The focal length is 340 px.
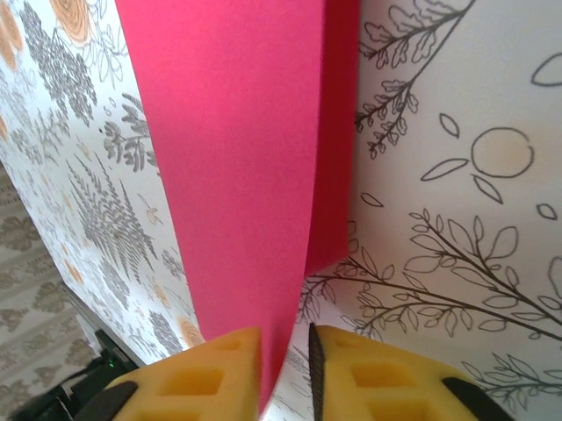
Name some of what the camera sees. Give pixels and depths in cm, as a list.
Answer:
- sheet [236, 166]: 9.7 cm

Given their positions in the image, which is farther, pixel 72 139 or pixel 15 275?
pixel 15 275

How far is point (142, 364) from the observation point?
387mm

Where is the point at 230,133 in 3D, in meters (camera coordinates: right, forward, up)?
(-0.015, 0.094, 0.021)

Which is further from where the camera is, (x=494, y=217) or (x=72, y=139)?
(x=72, y=139)

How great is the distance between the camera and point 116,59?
134 mm

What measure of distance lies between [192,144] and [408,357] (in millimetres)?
88

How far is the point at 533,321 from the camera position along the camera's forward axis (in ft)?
0.209

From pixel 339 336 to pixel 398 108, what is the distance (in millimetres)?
53

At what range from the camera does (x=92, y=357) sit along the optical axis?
2.412ft

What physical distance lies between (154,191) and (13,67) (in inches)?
7.30

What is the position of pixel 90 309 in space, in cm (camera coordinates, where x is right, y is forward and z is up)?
(-29.5, 51.7, -15.1)

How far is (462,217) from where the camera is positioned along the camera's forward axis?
0.213 ft

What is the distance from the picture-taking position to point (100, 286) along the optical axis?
368mm

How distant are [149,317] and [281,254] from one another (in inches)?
8.59

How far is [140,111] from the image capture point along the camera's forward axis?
0.138 m

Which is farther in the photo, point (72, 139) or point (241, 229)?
point (72, 139)

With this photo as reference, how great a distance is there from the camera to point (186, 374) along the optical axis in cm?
6.9
